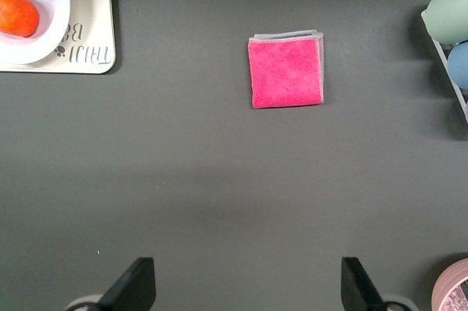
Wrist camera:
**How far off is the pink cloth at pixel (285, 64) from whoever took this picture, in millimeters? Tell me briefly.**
The pink cloth at pixel (285, 64) lies at roughly 529 millimeters from the camera.

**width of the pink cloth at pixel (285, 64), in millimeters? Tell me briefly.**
The width across the pink cloth at pixel (285, 64) works out to 120 millimeters.

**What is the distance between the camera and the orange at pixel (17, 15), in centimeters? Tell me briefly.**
From the viewpoint of this photo, the orange at pixel (17, 15) is 52.0 centimeters away.

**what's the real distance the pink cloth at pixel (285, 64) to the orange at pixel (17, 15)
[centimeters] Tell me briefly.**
From the pink cloth at pixel (285, 64) to the orange at pixel (17, 15) it is 44.8 centimeters.

